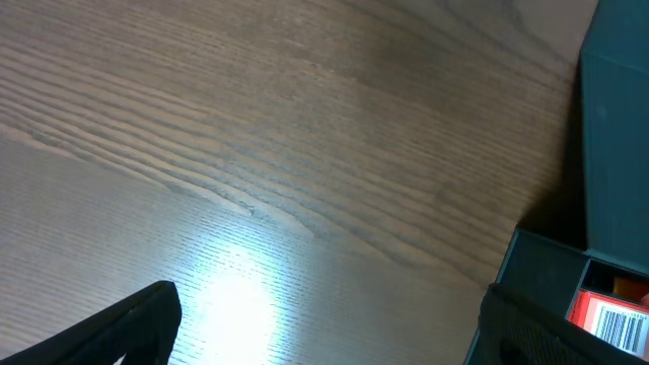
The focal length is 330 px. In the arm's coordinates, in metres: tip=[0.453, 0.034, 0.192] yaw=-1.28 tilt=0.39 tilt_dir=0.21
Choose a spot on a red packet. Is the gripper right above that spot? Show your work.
Red packet: pixel (609, 317)
Spot straight below the gripper: (318, 206)
Offset right in the image ~ 0.206 m
Offset up in the image ~ -0.068 m
Image right, in the arm's axes = (cos(yaw), sin(yaw)) = (cos(-1.28), sin(-1.28)) = (0.287, -0.958)
Image up, in the arm's axes = (-sin(yaw), cos(yaw)) = (0.958, 0.287)
Move = offset right * image right + offset up * image up = 0.206 * (0.287, -0.958) + (-0.068) * (0.958, 0.287) = (-0.006, -0.217) m
Goal = tip + move = (0.453, 0.034) + (-0.006, -0.217) = (0.447, -0.183) m
Length of the move = sqrt((-0.006)**2 + (-0.217)**2) = 0.217 m
Lined up (within 0.02 m)? 0.217 >= 0.02, so no
